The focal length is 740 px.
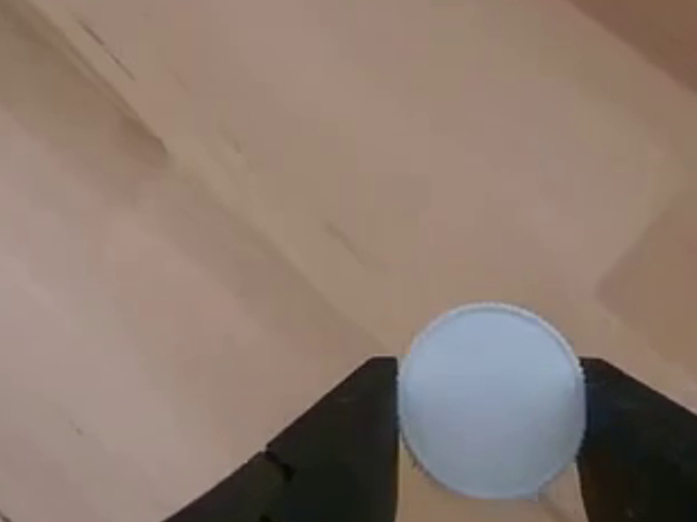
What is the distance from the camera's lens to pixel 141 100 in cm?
20.6

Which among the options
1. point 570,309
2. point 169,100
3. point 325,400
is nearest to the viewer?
point 325,400

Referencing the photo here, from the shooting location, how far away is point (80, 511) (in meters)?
0.176

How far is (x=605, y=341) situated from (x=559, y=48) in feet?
0.278

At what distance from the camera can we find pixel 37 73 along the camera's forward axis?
21.0 cm

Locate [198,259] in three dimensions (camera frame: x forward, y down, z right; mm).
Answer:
(192, 0, -37)

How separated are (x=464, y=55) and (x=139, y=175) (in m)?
0.094

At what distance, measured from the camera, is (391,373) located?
0.099 m

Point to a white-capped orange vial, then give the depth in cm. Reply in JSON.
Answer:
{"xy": [489, 400], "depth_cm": 9.8}

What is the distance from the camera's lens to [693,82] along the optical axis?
0.200 metres

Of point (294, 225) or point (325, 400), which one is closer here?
point (325, 400)

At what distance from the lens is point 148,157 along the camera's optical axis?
20.1 centimetres

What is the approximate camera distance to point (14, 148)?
204mm

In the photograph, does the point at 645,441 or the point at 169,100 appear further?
the point at 169,100

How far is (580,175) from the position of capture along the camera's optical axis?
7.61 inches

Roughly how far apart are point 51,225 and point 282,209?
59mm

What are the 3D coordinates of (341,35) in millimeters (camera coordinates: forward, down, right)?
(209, -64, -1)

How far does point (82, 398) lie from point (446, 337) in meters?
0.115
